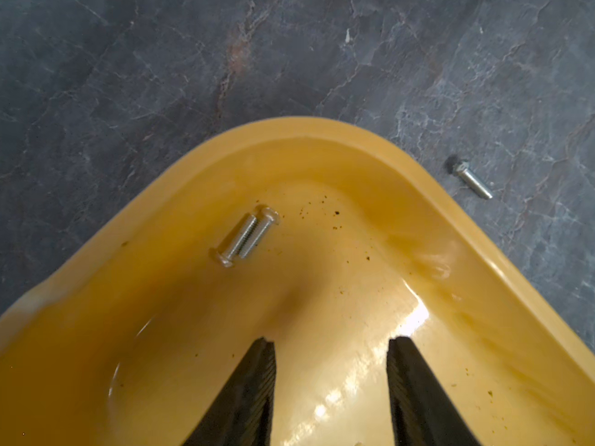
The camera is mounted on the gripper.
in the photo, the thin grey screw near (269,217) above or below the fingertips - Above.
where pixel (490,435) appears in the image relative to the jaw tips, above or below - Below.
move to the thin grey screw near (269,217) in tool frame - 2.5 centimetres to the left, then 1.5 centimetres up, then 5.4 centimetres forward.
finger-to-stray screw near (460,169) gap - 10.6 centimetres.
